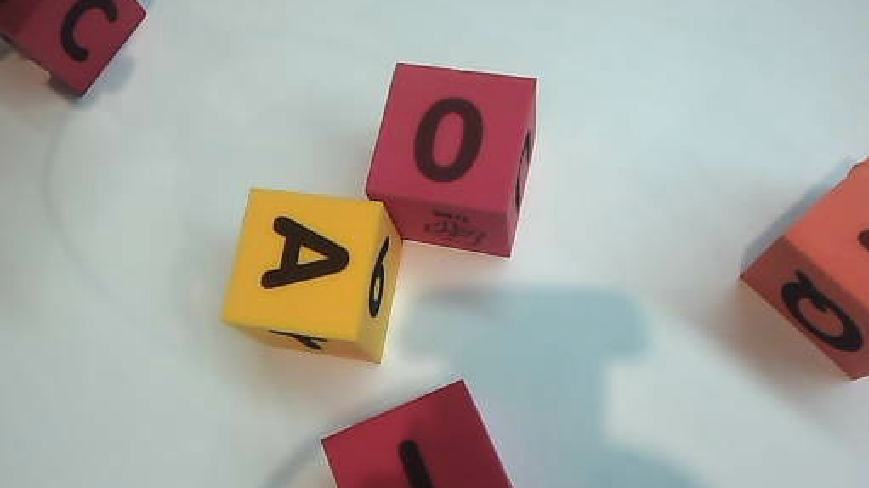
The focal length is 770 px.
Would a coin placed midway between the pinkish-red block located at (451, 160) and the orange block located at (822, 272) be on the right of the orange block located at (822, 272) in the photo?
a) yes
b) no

b)

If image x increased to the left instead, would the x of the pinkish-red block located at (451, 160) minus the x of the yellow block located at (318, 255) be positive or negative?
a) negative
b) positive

a)

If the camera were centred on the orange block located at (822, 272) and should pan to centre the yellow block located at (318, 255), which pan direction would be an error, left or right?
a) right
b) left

a)

